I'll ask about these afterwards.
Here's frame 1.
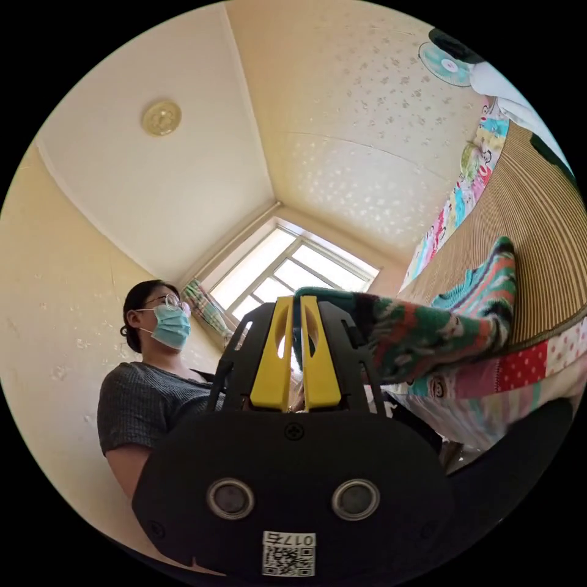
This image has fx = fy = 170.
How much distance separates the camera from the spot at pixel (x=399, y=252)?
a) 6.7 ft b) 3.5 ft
a
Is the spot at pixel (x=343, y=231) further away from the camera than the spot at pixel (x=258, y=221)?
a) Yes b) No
b
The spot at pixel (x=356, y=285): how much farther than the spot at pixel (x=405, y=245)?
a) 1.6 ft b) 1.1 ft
a
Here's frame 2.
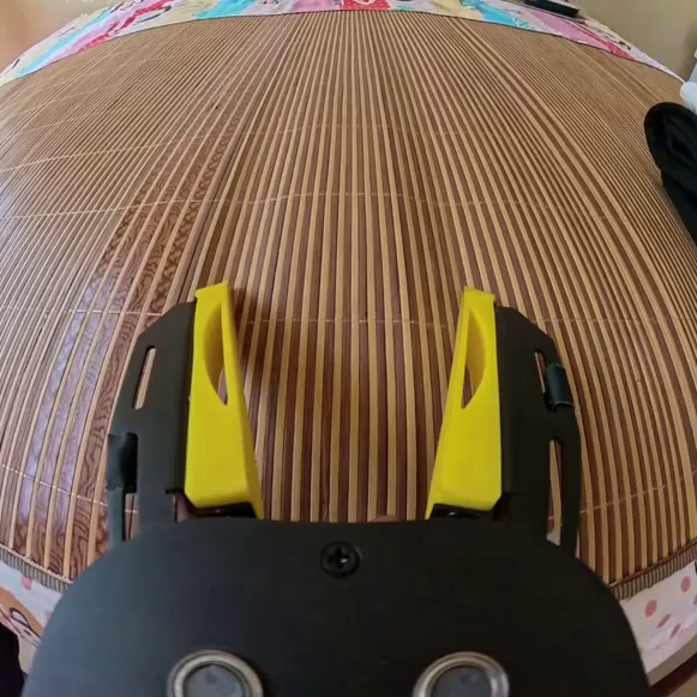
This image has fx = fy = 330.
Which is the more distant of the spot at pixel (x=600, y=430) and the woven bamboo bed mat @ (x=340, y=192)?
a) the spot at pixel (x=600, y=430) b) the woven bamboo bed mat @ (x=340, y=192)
b
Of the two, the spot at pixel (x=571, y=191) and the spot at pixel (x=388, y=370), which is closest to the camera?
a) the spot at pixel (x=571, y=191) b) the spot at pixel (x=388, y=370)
b
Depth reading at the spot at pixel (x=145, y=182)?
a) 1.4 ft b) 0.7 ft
b
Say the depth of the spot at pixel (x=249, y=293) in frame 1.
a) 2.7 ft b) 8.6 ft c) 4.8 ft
b
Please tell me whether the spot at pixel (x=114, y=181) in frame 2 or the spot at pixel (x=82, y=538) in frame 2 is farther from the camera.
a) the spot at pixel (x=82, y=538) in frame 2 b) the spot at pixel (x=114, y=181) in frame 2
b
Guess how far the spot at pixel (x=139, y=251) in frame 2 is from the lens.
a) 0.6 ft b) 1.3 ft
a
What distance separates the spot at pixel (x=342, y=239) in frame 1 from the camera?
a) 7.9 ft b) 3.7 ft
a
